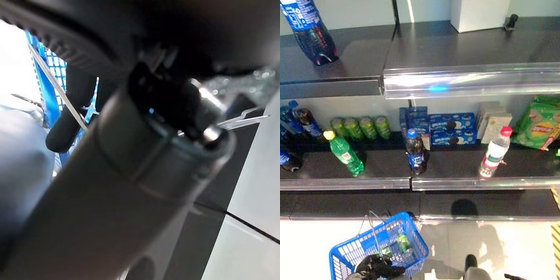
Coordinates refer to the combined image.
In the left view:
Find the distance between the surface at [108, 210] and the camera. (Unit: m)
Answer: I'd say 0.053 m.
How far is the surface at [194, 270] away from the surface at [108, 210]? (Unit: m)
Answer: It's about 0.695 m.
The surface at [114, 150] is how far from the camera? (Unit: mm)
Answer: Maybe 50 mm.
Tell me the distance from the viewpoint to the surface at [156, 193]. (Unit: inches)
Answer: I'd estimate 2.0 in.
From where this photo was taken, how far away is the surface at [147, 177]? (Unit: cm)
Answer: I'd estimate 5.0 cm.
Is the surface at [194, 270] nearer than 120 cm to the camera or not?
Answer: yes
